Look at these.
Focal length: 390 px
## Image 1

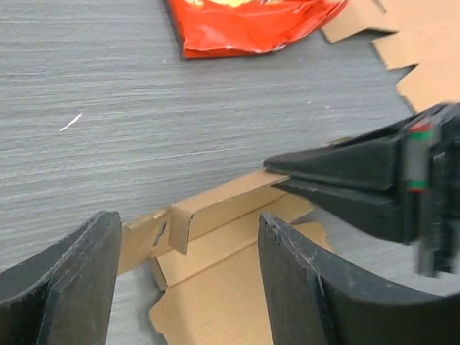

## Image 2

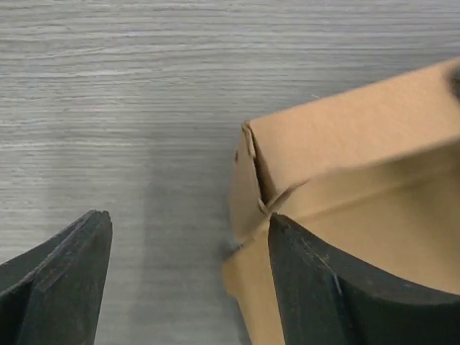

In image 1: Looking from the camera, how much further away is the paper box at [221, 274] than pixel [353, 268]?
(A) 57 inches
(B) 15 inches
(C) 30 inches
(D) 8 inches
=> (D) 8 inches
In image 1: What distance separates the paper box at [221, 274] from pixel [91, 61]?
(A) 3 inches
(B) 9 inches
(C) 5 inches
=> (B) 9 inches
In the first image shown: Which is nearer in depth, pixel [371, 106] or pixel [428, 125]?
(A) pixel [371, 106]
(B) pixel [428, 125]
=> (B) pixel [428, 125]
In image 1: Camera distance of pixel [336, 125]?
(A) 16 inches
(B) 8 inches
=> (A) 16 inches
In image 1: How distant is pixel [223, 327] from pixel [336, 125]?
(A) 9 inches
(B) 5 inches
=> (A) 9 inches
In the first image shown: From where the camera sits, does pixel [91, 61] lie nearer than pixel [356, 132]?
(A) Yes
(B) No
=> (A) Yes
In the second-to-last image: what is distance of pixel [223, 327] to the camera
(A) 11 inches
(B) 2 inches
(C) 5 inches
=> (A) 11 inches
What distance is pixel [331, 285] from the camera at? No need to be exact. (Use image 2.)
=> 3 inches
